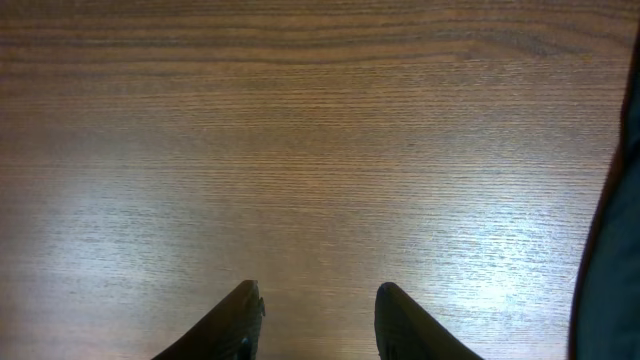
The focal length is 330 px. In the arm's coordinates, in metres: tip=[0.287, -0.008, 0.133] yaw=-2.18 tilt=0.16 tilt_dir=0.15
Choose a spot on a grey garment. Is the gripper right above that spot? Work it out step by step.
Grey garment: pixel (607, 319)
Where the gripper would land: (340, 166)
Gap right in the image ≈ 0.200 m
Gap up in the image ≈ -0.109 m
Image right, in the arm's axes = (cos(yaw), sin(yaw)) = (cos(-2.18), sin(-2.18)) = (-0.572, -0.820)
Image up, in the arm's axes = (-sin(yaw), cos(yaw)) = (0.820, -0.572)
Move = gap right × image right + gap up × image up = 0.200 × (-0.572, -0.820) + (-0.109) × (0.820, -0.572) = (-0.204, -0.102) m
Target = tip + move = (0.287, -0.008) + (-0.204, -0.102) = (0.083, -0.110) m
Length of the move = √((-0.204)² + (-0.102)²) = 0.228 m
Lined up (within 0.02 m)? 0.228 ≥ 0.02, so no
